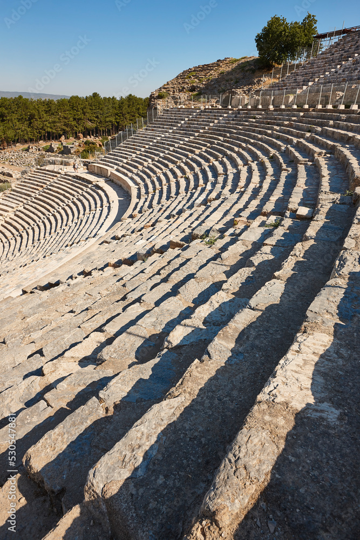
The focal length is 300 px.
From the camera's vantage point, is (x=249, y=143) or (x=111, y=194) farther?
(x=111, y=194)

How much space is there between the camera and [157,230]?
967cm

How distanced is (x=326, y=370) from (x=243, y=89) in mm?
40592

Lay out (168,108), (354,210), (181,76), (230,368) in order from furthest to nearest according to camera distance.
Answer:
(181,76)
(168,108)
(354,210)
(230,368)

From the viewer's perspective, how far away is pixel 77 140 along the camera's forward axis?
61.1 m

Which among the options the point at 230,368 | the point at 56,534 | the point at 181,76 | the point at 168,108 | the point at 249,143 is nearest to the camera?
the point at 56,534

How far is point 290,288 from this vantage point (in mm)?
3928

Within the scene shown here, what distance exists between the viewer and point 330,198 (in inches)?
262

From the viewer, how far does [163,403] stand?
241 centimetres

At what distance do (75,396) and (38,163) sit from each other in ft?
124

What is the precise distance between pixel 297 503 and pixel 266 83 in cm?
4150

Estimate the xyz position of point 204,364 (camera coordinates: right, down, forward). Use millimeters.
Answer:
(229, 887, 2869)

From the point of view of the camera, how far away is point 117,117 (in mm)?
61625

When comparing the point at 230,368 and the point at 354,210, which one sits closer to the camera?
the point at 230,368

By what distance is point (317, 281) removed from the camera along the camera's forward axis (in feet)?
13.2

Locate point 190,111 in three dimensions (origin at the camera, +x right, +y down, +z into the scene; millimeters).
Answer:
(936, -14459, 27812)

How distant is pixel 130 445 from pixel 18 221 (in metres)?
23.7

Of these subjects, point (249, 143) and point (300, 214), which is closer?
point (300, 214)

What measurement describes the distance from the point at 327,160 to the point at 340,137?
2646 millimetres

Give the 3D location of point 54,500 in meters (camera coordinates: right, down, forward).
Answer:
(-0.92, 1.70, 2.25)

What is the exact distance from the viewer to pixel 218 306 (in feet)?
13.3

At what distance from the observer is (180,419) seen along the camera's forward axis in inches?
91.6

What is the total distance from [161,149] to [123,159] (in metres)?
3.75
